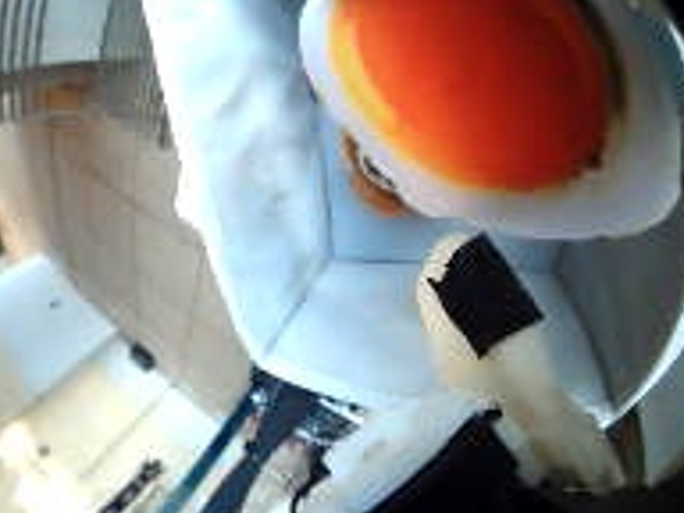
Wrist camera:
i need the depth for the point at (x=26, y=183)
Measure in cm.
The point at (x=26, y=183) appears at a camera distance of 173.3 centimetres.

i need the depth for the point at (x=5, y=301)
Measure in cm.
The point at (x=5, y=301) has a depth from the camera of 163.1 centimetres.

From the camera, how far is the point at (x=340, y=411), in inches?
Seen from the camera, the point at (x=340, y=411) lies at a depth of 20.7 inches.

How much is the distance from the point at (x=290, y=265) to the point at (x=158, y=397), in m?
Straight-line distance, the point at (x=290, y=265) to the point at (x=158, y=397): 3.271 metres.

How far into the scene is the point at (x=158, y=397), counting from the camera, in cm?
Seen from the camera, the point at (x=158, y=397) lies at a depth of 230.6 centimetres.

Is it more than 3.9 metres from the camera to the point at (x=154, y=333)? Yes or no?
no

